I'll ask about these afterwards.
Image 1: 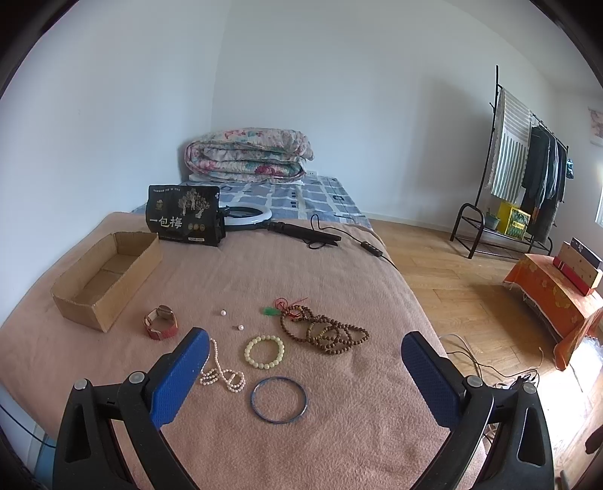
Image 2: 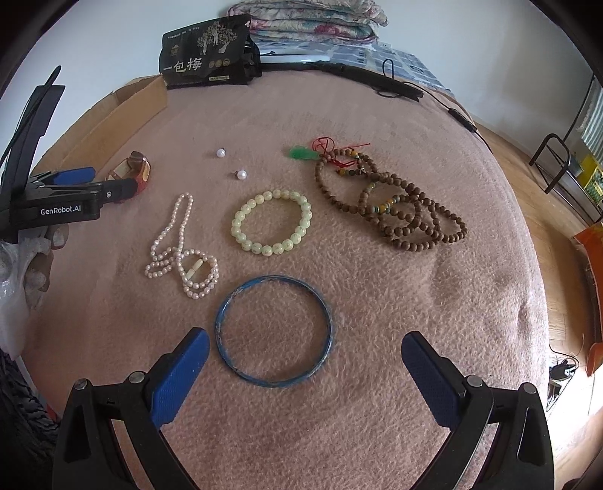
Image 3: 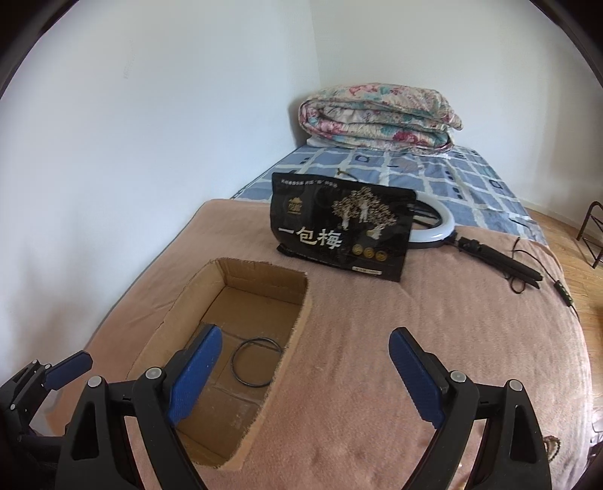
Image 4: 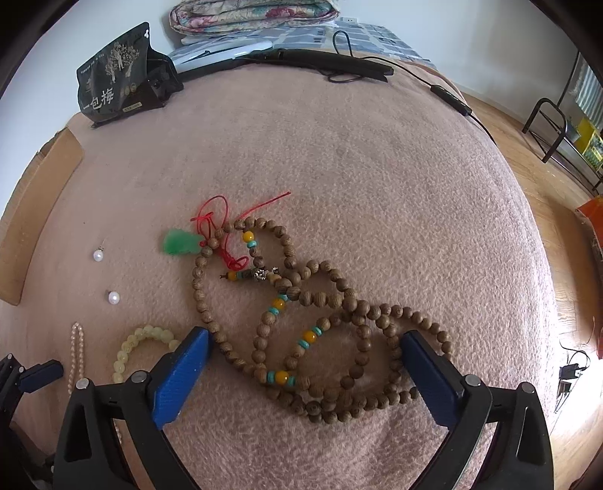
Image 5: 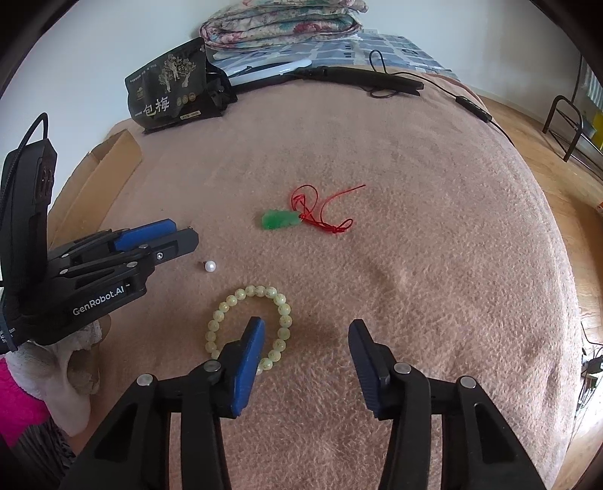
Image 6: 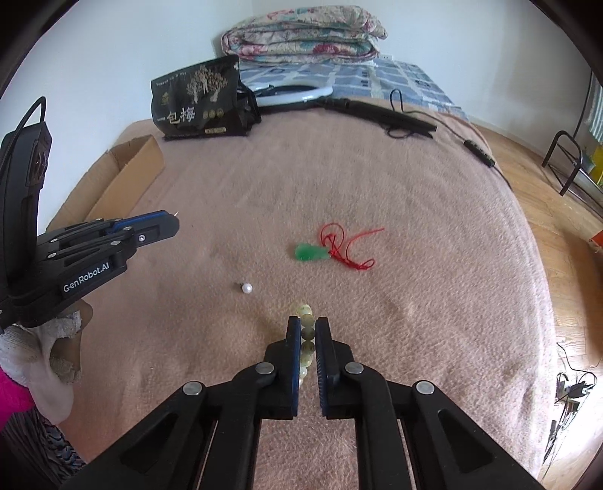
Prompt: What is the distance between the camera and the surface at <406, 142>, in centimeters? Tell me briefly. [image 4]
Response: 16.8 cm or so.

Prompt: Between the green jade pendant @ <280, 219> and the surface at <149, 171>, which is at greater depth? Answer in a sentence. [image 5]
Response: The surface at <149, 171>, it's more distant.

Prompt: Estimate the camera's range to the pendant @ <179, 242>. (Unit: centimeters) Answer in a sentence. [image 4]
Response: The camera is 13.1 cm from the pendant @ <179, 242>.

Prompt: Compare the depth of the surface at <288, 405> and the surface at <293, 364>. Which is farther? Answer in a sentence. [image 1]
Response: The surface at <293, 364> is deeper.

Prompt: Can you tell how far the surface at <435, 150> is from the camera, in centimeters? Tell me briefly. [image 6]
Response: Close to 29.8 cm.

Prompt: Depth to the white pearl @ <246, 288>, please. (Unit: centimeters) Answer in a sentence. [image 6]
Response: It's about 19.2 cm away.

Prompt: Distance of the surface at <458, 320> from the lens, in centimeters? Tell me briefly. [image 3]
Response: Approximately 28.4 cm.

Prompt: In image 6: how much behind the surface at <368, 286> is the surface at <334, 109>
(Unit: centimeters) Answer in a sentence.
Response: That's about 18.9 cm.

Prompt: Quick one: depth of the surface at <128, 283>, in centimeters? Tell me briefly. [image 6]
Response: Looks like 20.8 cm.

